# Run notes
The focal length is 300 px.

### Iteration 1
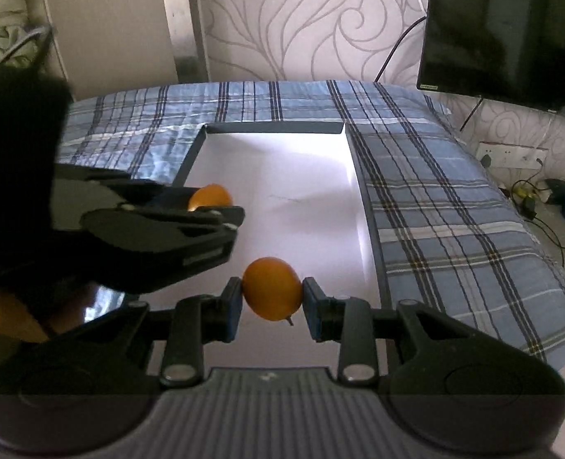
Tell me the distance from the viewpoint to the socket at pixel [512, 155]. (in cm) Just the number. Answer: 74.8
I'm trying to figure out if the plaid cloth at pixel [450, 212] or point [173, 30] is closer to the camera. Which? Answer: plaid cloth at pixel [450, 212]
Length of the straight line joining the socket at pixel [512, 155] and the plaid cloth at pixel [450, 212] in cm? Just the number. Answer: 74.3
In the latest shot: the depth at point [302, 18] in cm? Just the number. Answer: 51.5
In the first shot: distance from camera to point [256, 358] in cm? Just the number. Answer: 19.8

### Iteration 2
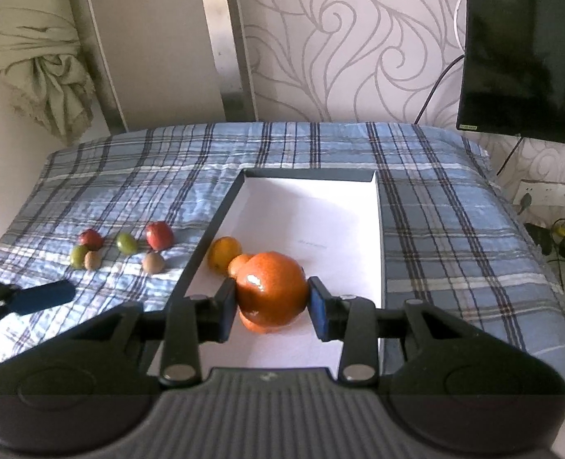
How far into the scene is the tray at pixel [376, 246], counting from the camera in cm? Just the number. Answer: 29.8
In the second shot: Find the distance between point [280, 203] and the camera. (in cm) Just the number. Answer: 38.4
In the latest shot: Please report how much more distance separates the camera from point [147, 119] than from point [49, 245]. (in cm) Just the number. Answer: 28.3

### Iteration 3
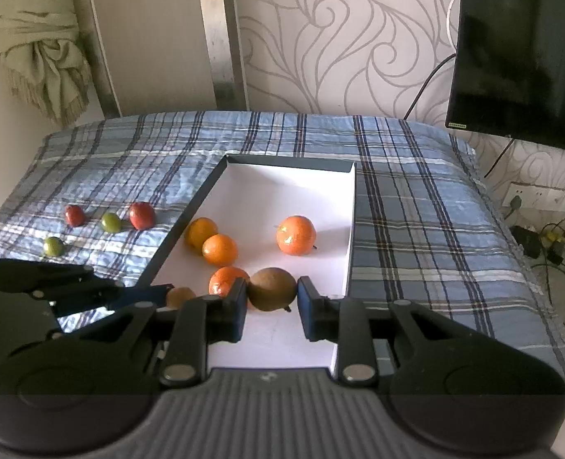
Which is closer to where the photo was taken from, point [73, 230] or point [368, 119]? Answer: point [73, 230]
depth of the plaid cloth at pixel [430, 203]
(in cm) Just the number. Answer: 36.2
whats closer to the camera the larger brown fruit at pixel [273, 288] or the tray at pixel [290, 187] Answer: larger brown fruit
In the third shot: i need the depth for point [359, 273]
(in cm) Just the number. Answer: 29.0
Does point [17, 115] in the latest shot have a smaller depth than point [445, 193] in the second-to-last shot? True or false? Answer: false
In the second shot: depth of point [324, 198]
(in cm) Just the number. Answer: 37.7
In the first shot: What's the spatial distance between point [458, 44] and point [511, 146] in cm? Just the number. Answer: 45.7
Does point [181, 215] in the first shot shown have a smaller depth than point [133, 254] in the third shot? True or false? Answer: true
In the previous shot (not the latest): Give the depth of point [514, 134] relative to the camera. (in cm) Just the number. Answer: 51.6
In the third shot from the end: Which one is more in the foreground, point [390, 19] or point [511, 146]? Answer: point [390, 19]
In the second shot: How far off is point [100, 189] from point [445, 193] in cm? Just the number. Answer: 55.9
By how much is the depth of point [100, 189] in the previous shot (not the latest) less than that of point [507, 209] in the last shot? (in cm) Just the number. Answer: 26.6
